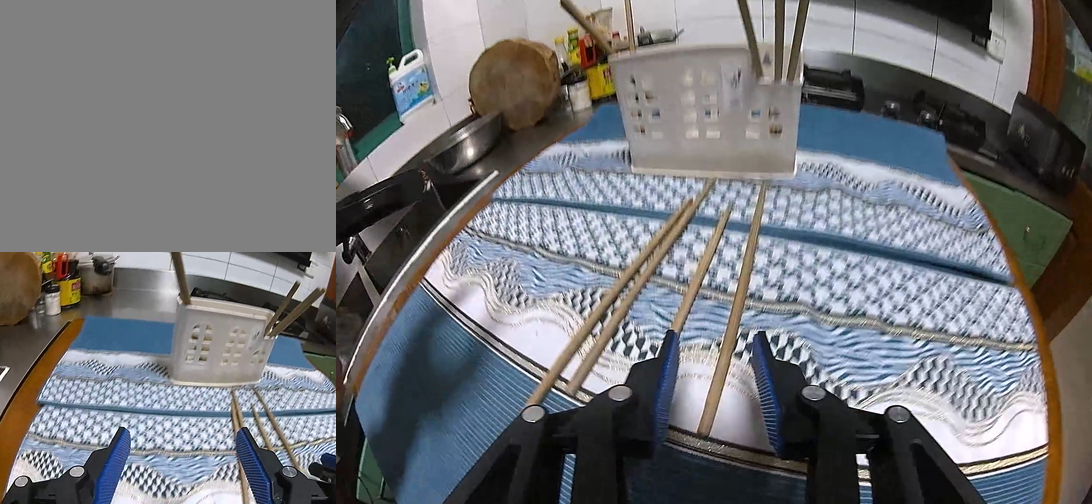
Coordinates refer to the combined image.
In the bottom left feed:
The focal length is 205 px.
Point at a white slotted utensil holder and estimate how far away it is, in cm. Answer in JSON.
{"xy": [221, 343], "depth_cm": 33.0}
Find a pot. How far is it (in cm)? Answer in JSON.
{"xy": [97, 275], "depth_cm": 77.0}
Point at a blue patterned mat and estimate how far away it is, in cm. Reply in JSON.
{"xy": [148, 396], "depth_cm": 32.4}
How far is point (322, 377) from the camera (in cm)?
48.3
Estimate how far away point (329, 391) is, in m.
0.44
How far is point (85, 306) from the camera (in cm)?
70.5
